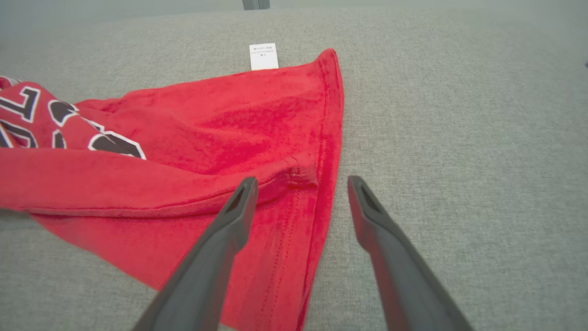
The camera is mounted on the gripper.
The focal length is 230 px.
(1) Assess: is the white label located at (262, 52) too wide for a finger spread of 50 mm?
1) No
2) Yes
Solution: 1) No
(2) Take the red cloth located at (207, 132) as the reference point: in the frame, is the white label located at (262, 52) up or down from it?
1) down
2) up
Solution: 2) up
